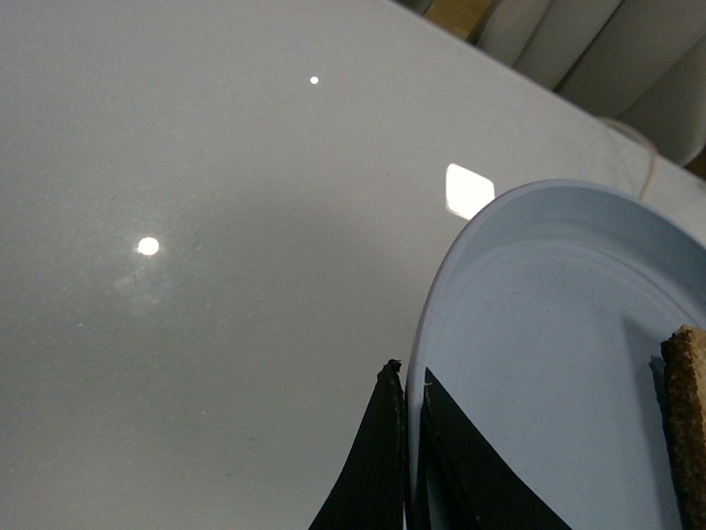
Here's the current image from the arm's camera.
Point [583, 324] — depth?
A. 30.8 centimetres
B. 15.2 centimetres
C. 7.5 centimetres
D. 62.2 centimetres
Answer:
B
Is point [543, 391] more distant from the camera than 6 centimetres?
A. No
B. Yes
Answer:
B
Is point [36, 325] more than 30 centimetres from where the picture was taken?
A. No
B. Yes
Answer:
A
